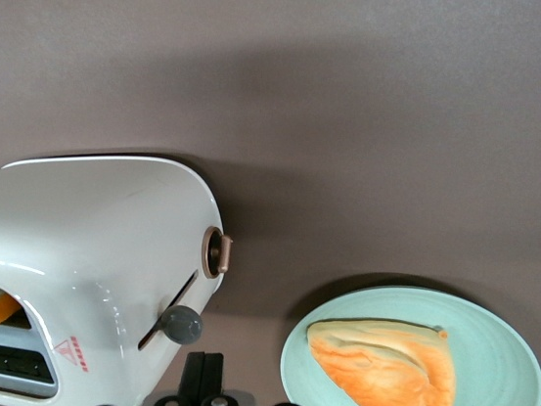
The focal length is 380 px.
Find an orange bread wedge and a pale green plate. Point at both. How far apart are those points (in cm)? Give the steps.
Orange bread wedge: at (388, 372), depth ≈ 28.7 cm
Pale green plate: at (513, 361), depth ≈ 28.8 cm
Offset across the image ≈ 9.7 cm
Depth offset = 28.8 - 28.7 = 0.1 cm
Straight-line distance = √(offset across the image² + depth offset²) = √(9.7² + 0.1²) = 9.7 cm
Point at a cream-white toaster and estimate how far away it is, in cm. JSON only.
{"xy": [81, 254], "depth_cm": 18.5}
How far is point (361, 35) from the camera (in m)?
0.23
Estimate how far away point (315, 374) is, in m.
0.35
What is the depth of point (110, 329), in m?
0.19
